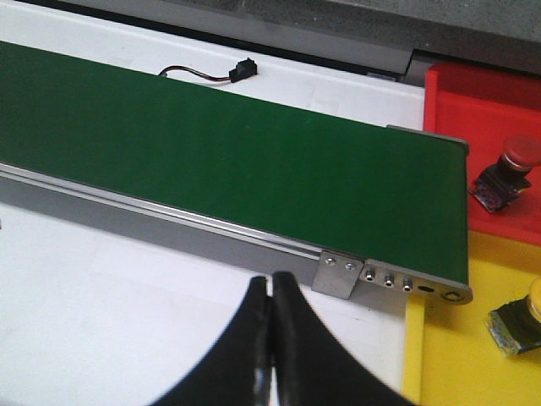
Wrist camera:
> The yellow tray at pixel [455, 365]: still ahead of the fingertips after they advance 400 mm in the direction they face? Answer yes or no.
no
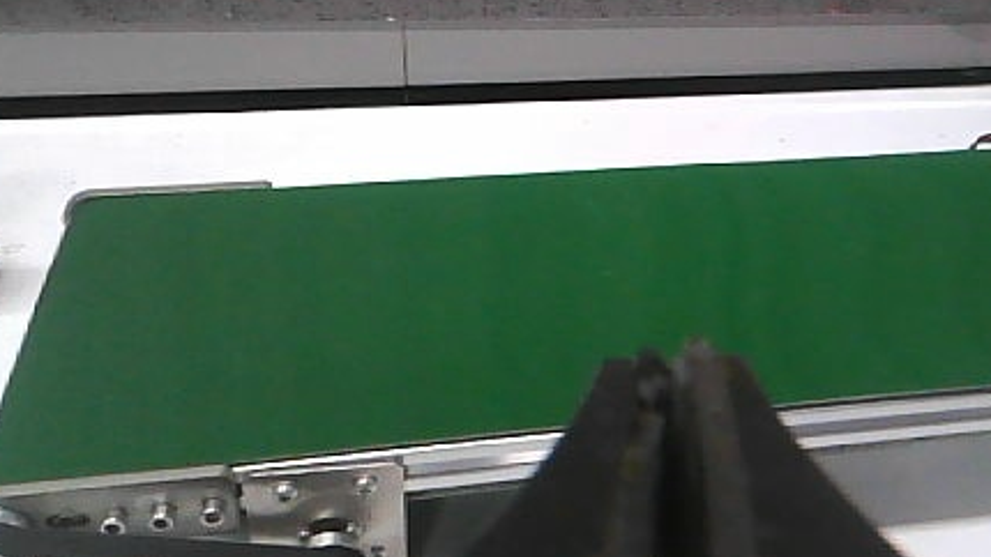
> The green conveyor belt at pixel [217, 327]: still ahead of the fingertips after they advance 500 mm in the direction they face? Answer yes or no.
no
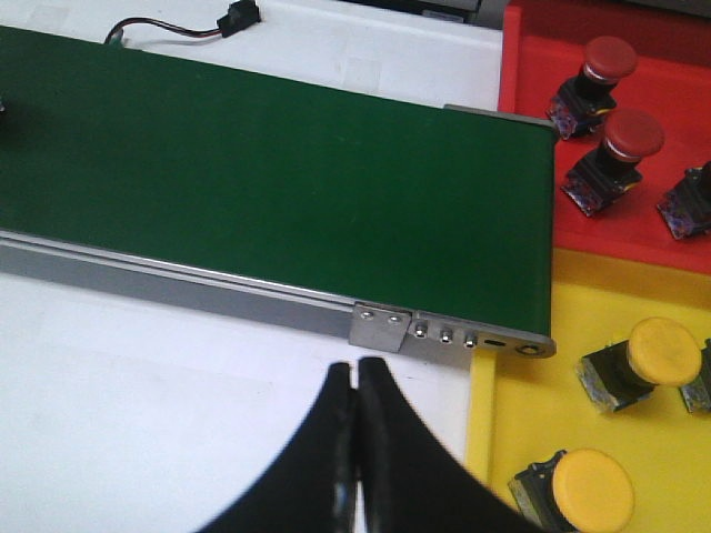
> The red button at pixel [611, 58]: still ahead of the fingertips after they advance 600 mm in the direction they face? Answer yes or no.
no
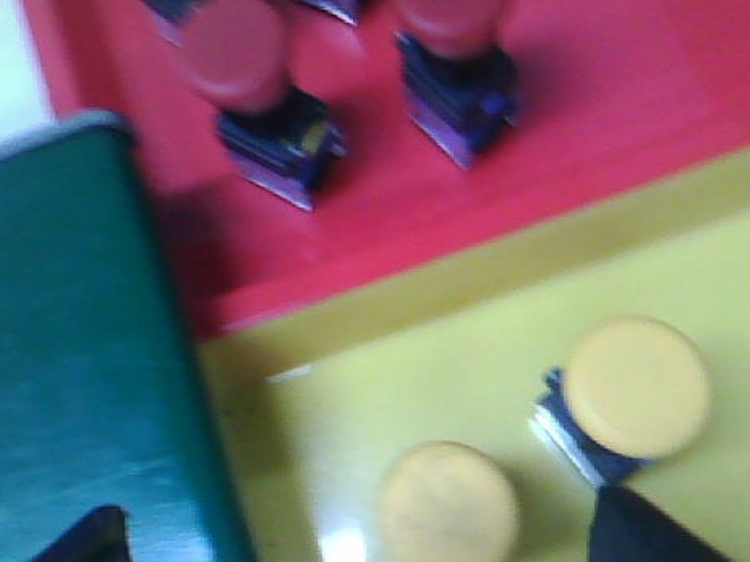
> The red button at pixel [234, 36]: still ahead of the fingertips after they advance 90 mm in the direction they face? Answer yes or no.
yes
